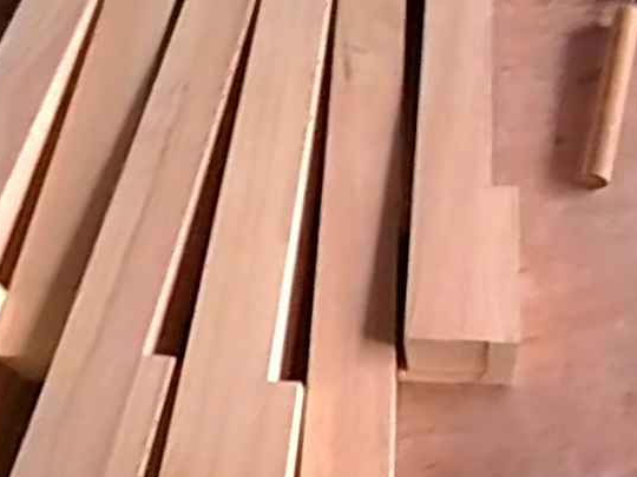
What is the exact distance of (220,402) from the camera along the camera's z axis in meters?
0.710

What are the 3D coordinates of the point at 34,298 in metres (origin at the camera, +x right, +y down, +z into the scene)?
(-0.248, 0.052, 0.811)

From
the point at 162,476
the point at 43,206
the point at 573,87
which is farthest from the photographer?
the point at 573,87

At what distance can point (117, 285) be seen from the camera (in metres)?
0.775

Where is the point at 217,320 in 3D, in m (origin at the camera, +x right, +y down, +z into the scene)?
(-0.083, 0.069, 0.746)

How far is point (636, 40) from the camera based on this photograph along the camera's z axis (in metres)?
0.941

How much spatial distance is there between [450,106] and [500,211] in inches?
5.15

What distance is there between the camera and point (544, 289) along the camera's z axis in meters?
0.826

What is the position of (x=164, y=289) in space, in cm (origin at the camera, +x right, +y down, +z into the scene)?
(-13.1, 4.4, 77.6)

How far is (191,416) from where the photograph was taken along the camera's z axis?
709mm

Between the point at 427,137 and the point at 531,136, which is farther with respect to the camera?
the point at 531,136

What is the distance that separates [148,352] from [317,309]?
0.143m

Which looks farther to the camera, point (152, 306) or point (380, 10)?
point (380, 10)

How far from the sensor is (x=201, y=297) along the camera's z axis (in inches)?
30.02

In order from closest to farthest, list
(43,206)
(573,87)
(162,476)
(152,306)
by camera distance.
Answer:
(162,476) → (152,306) → (43,206) → (573,87)

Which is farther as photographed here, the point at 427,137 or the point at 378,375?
the point at 427,137

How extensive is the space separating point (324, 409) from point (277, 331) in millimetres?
77

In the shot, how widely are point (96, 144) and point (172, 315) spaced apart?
214 mm

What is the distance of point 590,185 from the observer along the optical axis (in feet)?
2.843

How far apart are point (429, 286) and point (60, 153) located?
388 mm

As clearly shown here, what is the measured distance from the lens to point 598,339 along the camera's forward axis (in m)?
0.797

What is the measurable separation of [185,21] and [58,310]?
32.3 centimetres

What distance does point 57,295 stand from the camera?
819 millimetres
